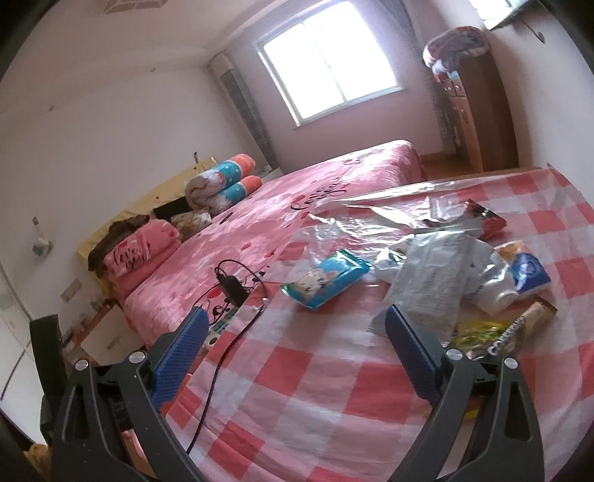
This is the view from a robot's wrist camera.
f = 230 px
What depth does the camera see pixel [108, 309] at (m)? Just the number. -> 1.231
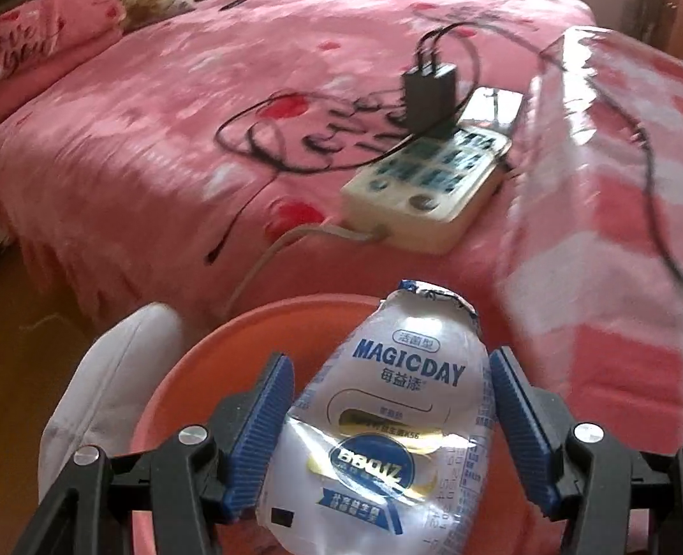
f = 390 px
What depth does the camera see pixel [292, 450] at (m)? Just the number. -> 0.096
